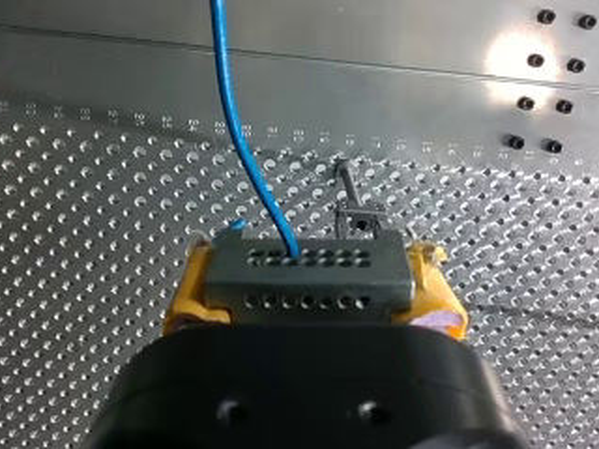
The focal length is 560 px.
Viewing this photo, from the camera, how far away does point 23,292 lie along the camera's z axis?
0.48 m

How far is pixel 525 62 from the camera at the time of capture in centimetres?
40.9

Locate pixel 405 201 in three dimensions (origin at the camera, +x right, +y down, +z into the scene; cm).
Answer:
(8.5, -1.9, 44.7)

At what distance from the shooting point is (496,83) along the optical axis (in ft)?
1.36

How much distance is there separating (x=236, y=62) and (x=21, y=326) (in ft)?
0.96

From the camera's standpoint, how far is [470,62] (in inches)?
16.11

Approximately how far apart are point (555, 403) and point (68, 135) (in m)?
0.48

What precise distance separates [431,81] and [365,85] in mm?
48

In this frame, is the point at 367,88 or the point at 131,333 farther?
the point at 131,333

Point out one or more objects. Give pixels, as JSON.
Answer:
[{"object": "blue cable", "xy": [234, 120]}, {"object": "grey connector", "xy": [324, 290]}]

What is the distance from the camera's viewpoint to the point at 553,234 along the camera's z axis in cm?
45.8

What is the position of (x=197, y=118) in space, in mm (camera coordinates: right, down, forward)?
(-77, -80, 424)

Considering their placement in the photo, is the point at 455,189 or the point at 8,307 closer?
the point at 455,189

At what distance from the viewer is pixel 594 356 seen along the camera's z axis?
1.642 feet

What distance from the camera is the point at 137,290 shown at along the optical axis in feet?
1.56

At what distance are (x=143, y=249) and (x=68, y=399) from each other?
0.17 metres

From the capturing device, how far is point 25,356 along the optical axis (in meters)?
0.50

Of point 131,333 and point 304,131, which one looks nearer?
point 304,131
